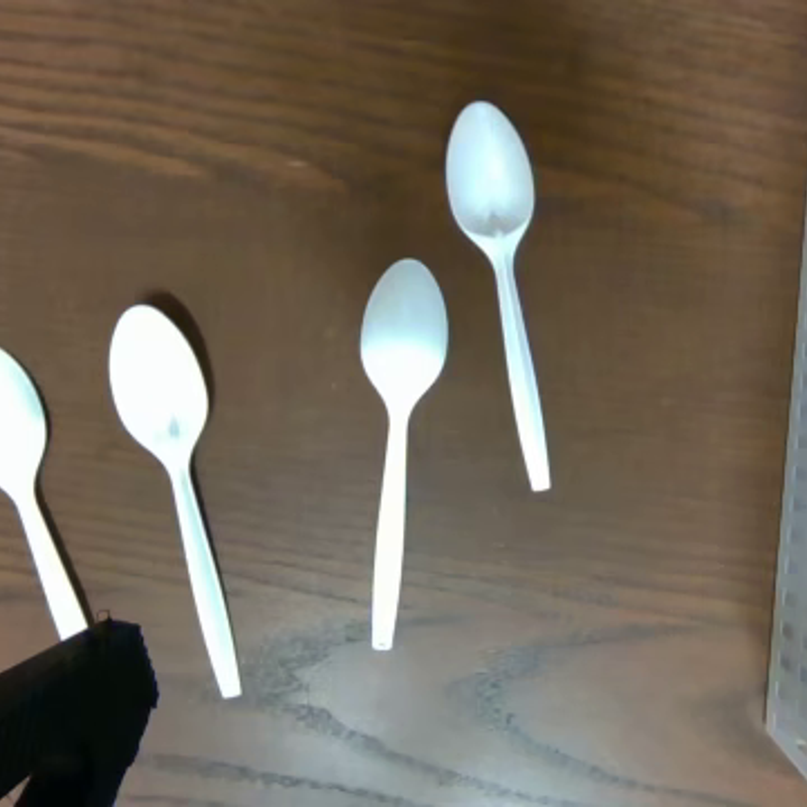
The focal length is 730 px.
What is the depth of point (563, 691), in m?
0.319
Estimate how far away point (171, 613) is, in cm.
31.0
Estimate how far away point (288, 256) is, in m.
0.319
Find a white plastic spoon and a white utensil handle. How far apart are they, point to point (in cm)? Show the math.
White plastic spoon: pixel (402, 328), depth: about 31.5 cm
White utensil handle: pixel (209, 592), depth: about 30.9 cm
Difference in the image plane: about 14.0 cm
Depth difference = 31.5 - 30.9 = 0.6 cm
Distance = sqrt(difference in the image plane^2 + depth difference^2) = sqrt(14.0^2 + 0.6^2) = 14.0 cm
